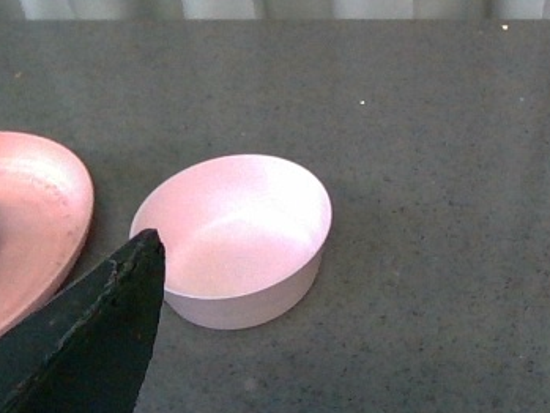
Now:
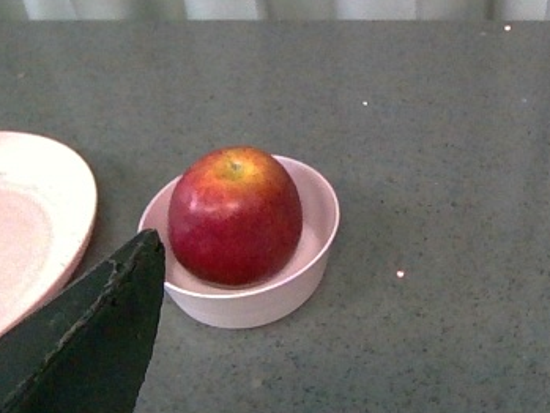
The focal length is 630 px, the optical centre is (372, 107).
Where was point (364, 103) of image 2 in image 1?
[362, 102]
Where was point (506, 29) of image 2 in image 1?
[504, 28]
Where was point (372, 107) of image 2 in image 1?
[370, 106]
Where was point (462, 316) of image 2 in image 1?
[459, 314]
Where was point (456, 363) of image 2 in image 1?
[452, 362]
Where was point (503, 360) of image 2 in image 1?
[499, 358]
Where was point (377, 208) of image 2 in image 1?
[374, 208]
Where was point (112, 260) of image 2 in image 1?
on the gripper
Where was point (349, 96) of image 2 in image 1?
[346, 96]
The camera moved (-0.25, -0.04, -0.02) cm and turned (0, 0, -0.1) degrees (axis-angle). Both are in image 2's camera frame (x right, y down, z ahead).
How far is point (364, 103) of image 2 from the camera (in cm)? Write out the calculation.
Same point in image 1: (362, 102)
Lens distortion: small
Without the rotation = (362, 102) rotated by (0, 0, 0.1) degrees = (362, 102)
Shift in x = 362 − 364 = -2 px, too small to triangulate
Depth ≈ 57.0 cm
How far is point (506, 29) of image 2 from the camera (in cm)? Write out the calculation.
Same point in image 1: (504, 28)
Lens distortion: small
Without the rotation = (504, 28) rotated by (0, 0, 0.1) degrees = (504, 28)
Shift in x = 504 − 506 = -2 px, too small to triangulate
Depth ≈ 70.9 cm
